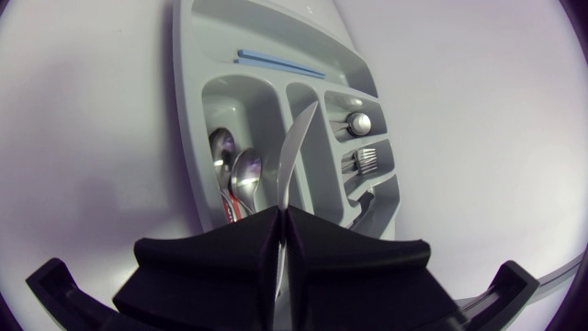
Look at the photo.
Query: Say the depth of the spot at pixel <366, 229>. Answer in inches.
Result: 10.3in, roughly.
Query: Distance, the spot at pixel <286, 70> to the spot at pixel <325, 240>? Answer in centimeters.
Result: About 20.4cm.
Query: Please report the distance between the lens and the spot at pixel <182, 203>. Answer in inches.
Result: It's about 4.6in away.
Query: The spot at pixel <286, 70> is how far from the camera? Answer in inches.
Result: I'd say 8.7in.
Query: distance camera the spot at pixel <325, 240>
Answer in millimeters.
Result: Roughly 54mm.
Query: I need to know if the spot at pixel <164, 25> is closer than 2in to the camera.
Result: no
